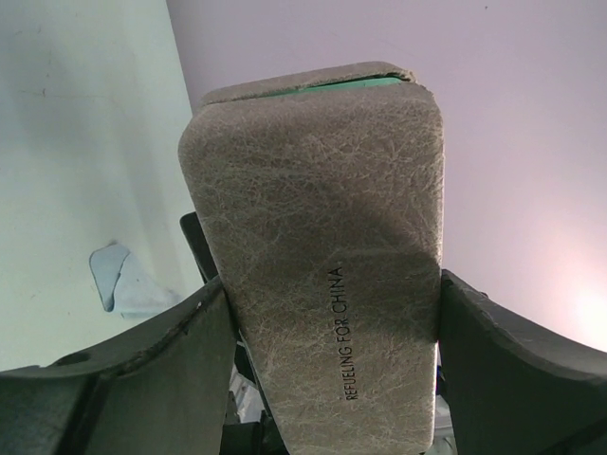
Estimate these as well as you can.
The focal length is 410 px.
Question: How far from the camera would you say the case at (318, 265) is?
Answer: 0.12 m

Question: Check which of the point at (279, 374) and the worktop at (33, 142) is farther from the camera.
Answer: the worktop at (33, 142)

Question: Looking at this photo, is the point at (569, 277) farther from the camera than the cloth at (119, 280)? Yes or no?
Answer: yes

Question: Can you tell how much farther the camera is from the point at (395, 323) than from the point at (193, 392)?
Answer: 0.04 m

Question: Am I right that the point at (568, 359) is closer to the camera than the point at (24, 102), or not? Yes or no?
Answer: yes

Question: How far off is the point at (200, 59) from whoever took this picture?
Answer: 0.78 m

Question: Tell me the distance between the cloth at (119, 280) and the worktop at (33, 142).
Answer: 0.16 m

